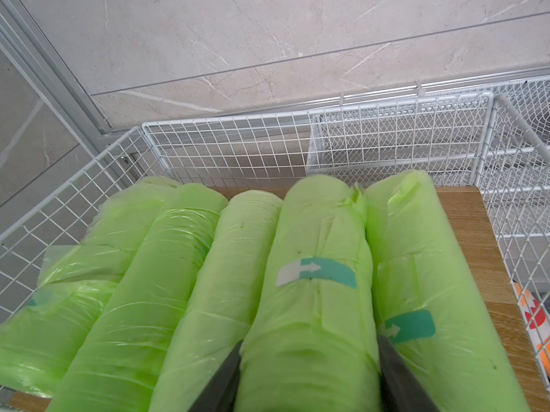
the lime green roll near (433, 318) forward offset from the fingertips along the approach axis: 0.007m.
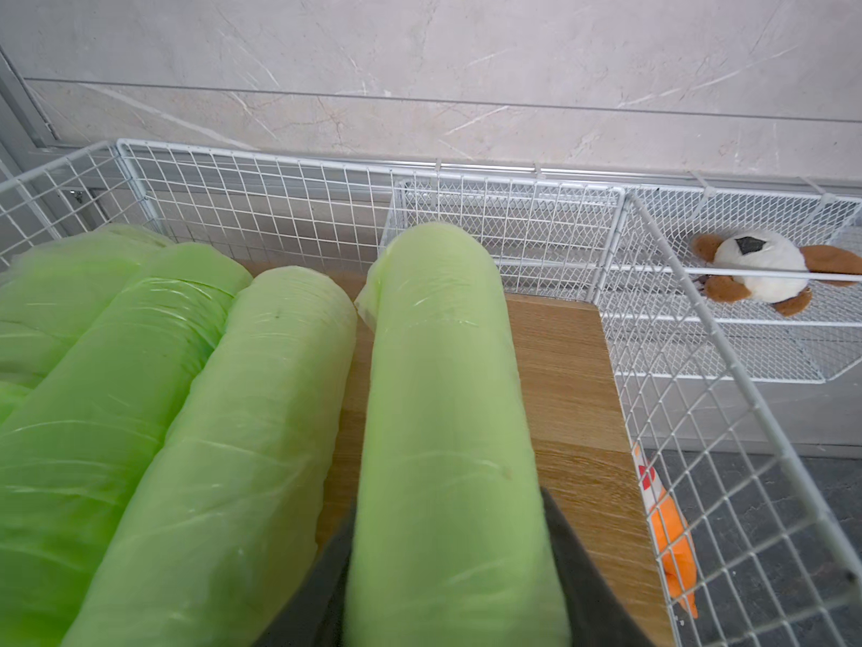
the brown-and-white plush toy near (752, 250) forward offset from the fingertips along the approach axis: 0.218m.
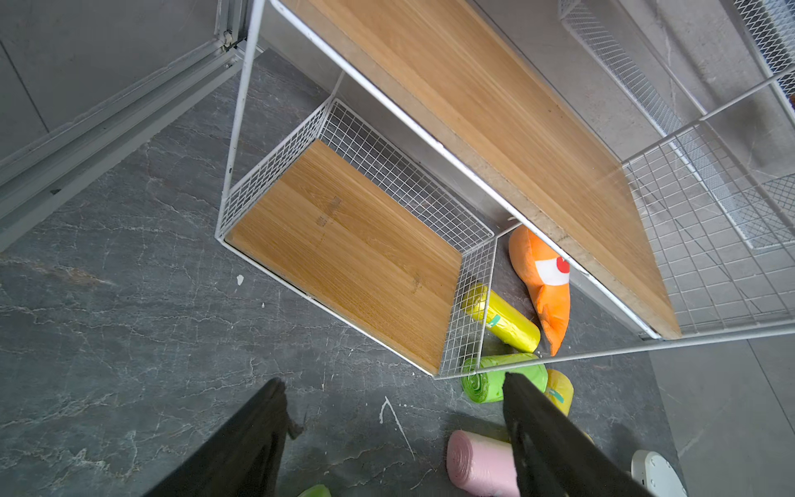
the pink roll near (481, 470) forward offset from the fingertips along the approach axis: 0.099m.
